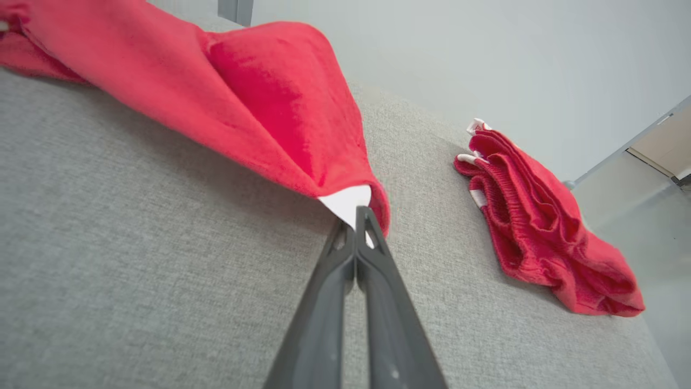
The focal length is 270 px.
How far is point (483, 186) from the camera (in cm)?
23.8
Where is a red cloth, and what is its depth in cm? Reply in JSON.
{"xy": [553, 254], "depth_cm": 17.9}
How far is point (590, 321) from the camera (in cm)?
20.5
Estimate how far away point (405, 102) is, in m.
0.329
